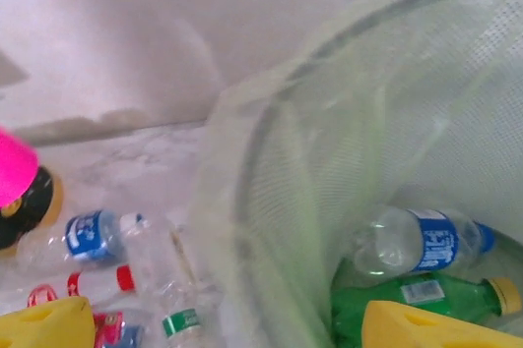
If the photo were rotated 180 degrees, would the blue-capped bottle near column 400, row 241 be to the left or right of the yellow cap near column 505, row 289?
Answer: right
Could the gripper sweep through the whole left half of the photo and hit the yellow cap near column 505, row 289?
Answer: no
